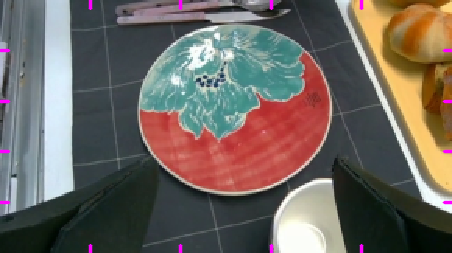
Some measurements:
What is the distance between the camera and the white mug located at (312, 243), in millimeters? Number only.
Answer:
315
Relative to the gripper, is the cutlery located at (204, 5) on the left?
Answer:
Yes
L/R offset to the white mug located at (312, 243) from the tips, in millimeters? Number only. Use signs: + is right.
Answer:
+59
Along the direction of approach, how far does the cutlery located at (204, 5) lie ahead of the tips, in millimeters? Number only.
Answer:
327
